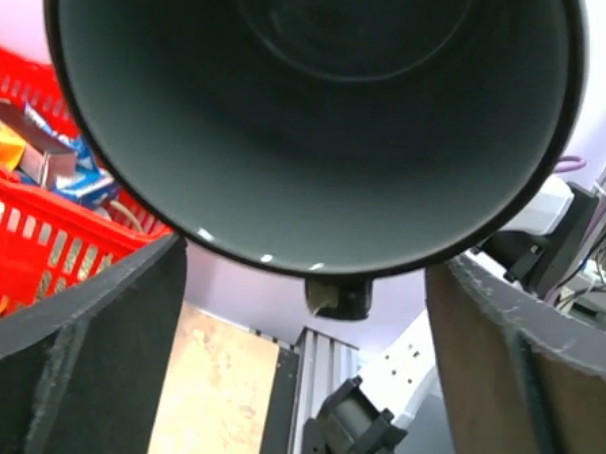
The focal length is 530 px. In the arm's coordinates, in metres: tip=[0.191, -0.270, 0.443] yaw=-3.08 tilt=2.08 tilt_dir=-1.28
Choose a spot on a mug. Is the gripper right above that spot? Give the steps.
Mug: pixel (324, 48)
Where the gripper would land: (303, 247)
Error right in the picture ≈ -0.015 m (measured parallel to the ground, though from here the point appears right of the landing spot)
Error up in the picture ≈ 0.033 m
Picture right, in the arm's axes = (cos(yaw), sin(yaw)) = (cos(-3.08), sin(-3.08)) = (-0.998, -0.062)
Picture up, in the arm's axes = (-sin(yaw), cos(yaw)) = (0.062, -0.998)
Move = error right × picture right + error up × picture up = -0.015 × (-0.998, -0.062) + 0.033 × (0.062, -0.998) = (0.017, -0.032) m
Goal = tip + move = (0.191, -0.270) + (0.017, -0.032) = (0.208, -0.302) m
Length of the move = √(0.017² + (-0.032)²) = 0.036 m
Lined up (within 0.02 m)? 0.036 ≥ 0.02, so no
